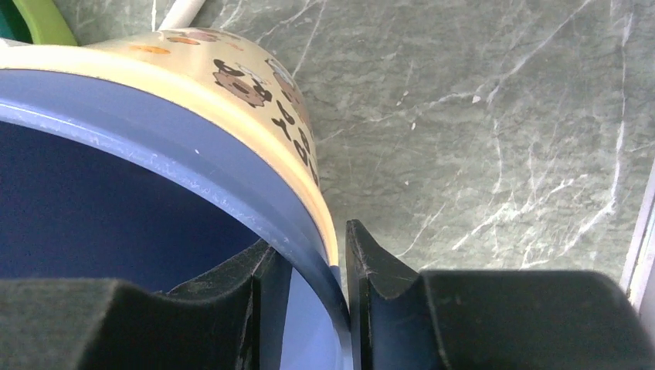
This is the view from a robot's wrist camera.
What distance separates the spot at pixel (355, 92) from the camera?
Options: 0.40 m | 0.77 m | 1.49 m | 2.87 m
0.40 m

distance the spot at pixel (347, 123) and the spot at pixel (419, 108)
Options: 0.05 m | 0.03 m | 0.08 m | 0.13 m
0.08 m

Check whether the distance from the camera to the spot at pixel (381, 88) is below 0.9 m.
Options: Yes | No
Yes

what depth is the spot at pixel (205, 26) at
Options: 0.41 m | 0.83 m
0.41 m

